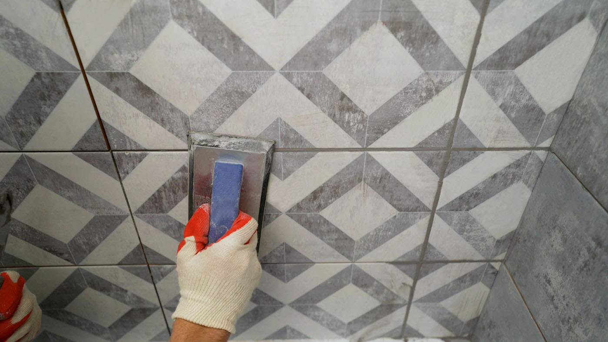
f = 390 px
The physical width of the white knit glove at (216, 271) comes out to 0.114 meters.
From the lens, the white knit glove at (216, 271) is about 0.533 meters away.
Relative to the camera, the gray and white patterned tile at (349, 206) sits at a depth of 0.626 meters.
